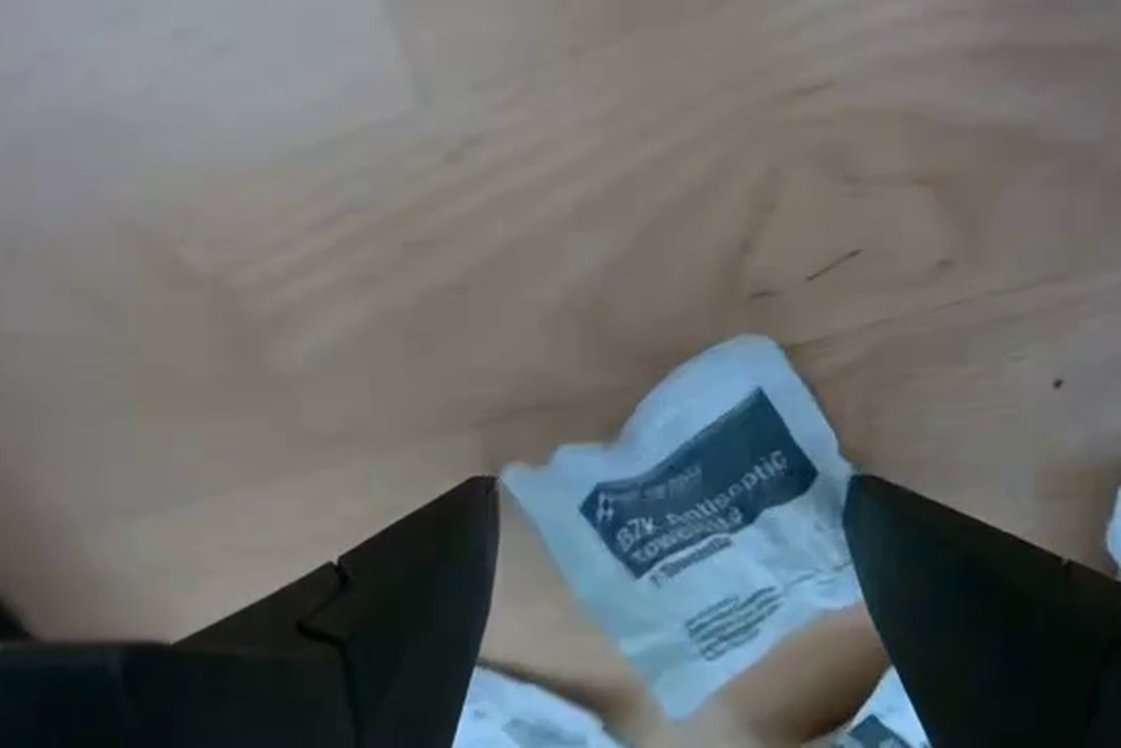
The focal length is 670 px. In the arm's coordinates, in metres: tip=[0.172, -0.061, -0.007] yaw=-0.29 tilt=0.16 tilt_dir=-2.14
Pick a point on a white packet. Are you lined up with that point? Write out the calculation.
White packet: at (692, 518)
Going straight down, the gripper lands at: (669, 498)
Gap right in the picture ≈ 0.004 m
Gap up in the picture ≈ 0.002 m
Picture right, in the arm's axes = (cos(yaw), sin(yaw)) = (cos(-0.29), sin(-0.29)) = (0.958, -0.286)
Picture up, in the arm's axes = (-sin(yaw), cos(yaw)) = (0.286, 0.958)
Move = gap right × picture right + gap up × picture up = 0.004 × (0.958, -0.286) + 0.002 × (0.286, 0.958) = (0.004, 0.001) m
Target = tip + move = (0.172, -0.061) + (0.004, 0.001) = (0.176, -0.060) m
Length of the move = √(0.004² + 0.001²) = 0.004 m
Lined up (within 0.02 m)? 0.004 < 0.02, so yes
